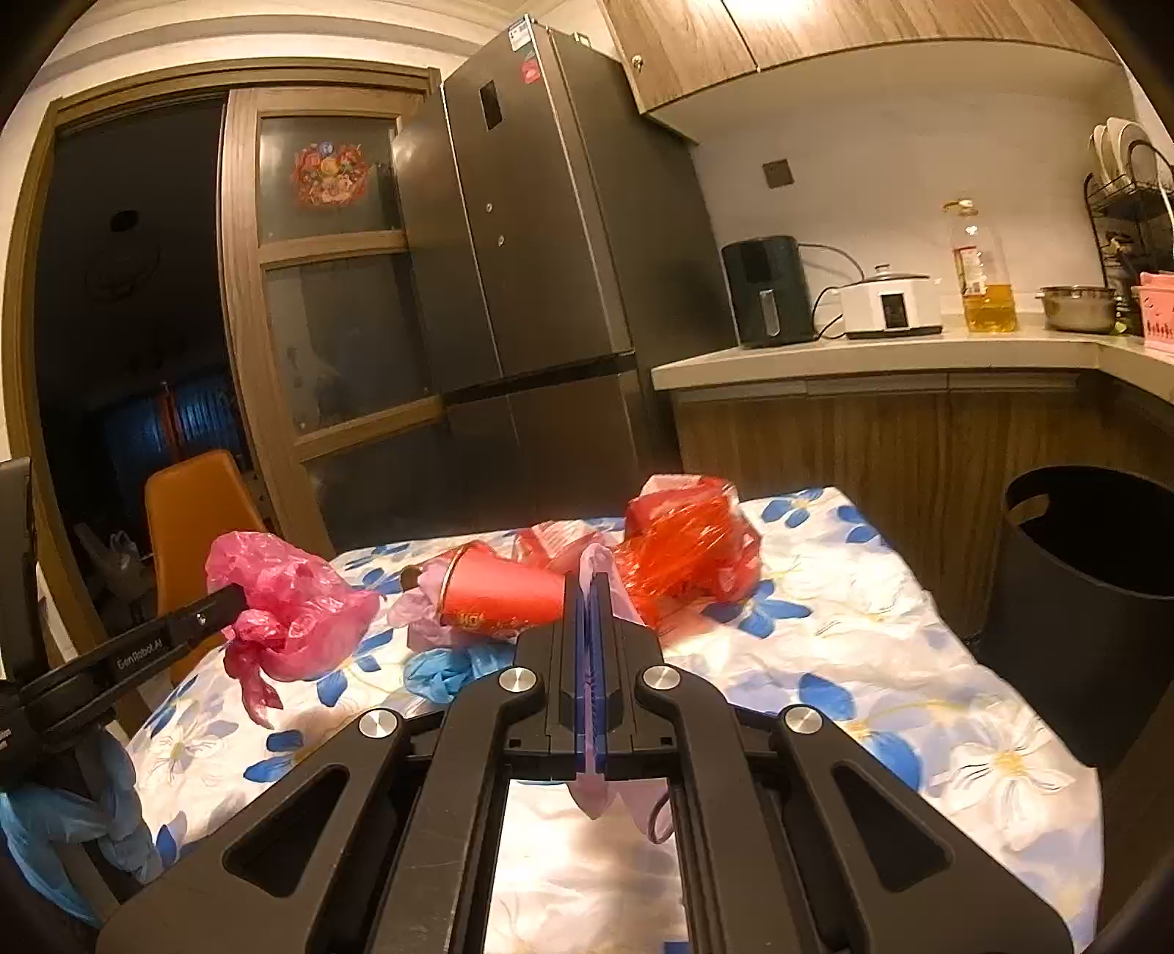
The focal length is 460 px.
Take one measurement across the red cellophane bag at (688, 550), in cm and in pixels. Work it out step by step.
Physical size ≈ 9.7 cm
Endpoints: (665, 476), (702, 595)
Apparent size = √((702 - 665)² + (595 - 476)²) = 125 px
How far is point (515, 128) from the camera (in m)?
0.838
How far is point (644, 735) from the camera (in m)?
0.071
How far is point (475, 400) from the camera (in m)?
1.278
